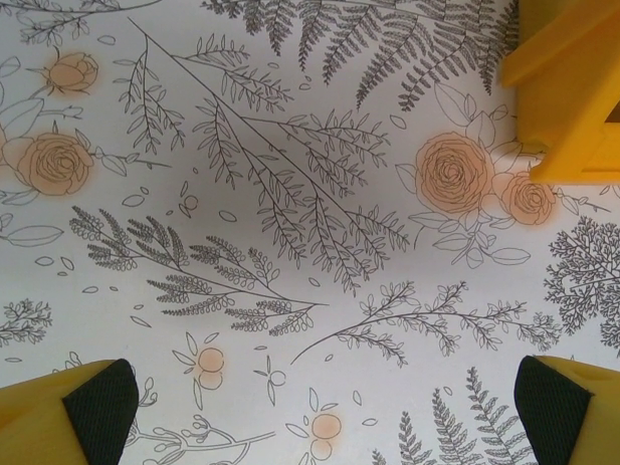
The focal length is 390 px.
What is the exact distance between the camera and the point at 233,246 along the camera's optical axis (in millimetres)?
171

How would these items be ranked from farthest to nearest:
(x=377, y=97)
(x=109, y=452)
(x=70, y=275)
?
(x=377, y=97) → (x=70, y=275) → (x=109, y=452)

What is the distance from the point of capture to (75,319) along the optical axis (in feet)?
0.527

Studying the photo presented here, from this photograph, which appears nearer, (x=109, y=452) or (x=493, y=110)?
(x=109, y=452)

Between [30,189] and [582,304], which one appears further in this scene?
[582,304]

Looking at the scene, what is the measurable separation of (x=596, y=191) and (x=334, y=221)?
137 millimetres

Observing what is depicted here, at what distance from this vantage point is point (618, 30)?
0.126 metres

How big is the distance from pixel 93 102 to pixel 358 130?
0.380ft

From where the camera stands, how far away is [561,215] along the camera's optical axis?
192mm

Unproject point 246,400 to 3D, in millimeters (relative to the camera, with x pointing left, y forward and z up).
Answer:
(27, 167, -72)

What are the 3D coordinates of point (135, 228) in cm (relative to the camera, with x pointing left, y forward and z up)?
(7.4, 16.6, 0.2)

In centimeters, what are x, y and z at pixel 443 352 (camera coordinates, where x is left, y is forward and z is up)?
(-6.2, 17.9, -5.5)

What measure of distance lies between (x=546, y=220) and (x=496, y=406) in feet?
0.305

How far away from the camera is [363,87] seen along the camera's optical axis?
0.600 ft

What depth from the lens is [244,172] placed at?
0.173 m

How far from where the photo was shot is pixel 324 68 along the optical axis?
0.594 feet

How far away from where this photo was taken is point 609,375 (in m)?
0.076

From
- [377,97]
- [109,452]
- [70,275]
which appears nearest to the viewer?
[109,452]

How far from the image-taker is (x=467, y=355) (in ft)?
0.593

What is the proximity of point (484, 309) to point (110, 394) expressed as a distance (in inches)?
6.31

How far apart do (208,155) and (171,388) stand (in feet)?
0.329

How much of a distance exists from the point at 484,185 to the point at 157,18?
0.169m

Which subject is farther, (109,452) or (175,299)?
(175,299)
